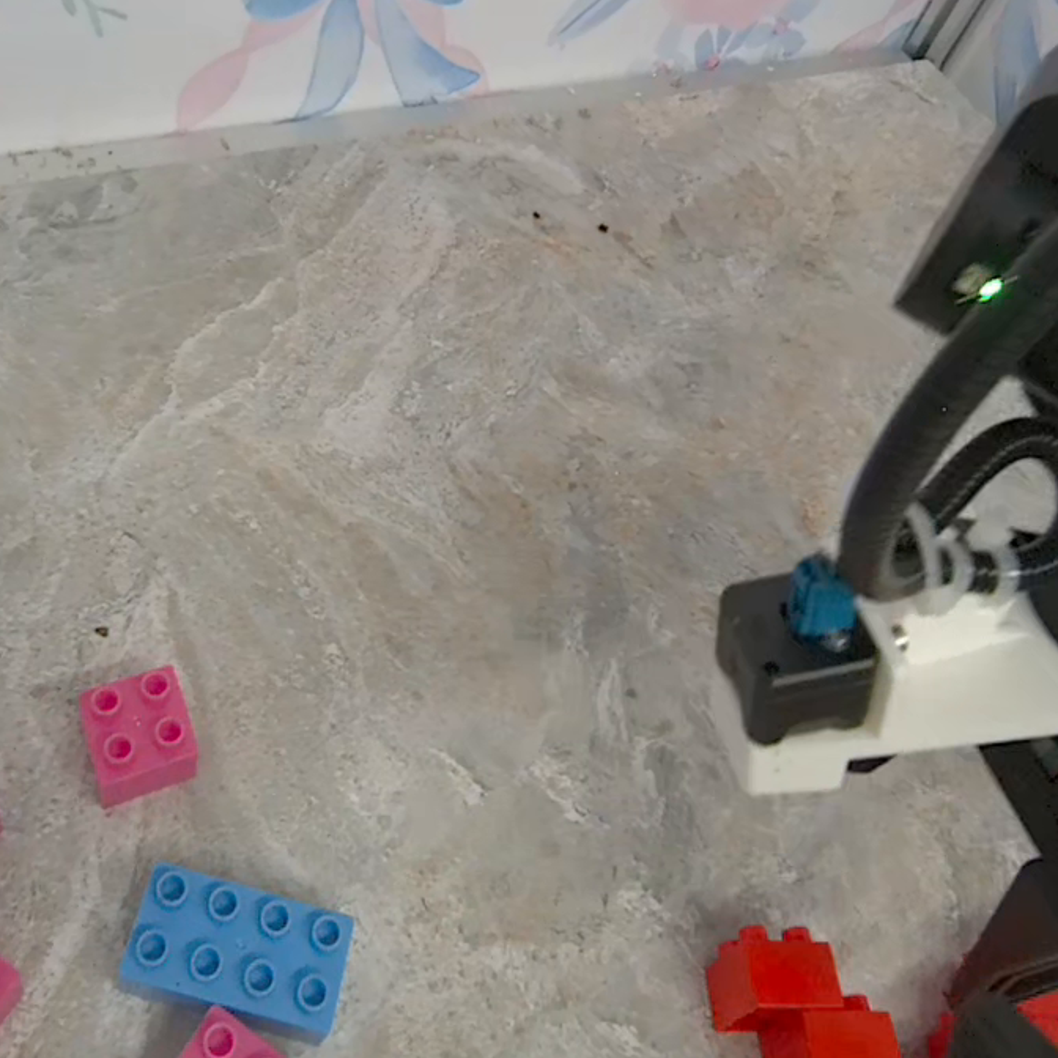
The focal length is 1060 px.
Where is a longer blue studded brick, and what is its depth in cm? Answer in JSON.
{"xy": [252, 953], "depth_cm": 31.4}
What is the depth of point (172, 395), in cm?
45.1
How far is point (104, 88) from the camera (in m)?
0.532
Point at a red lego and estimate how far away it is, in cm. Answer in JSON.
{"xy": [765, 980], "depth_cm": 34.2}
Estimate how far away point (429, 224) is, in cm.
55.7
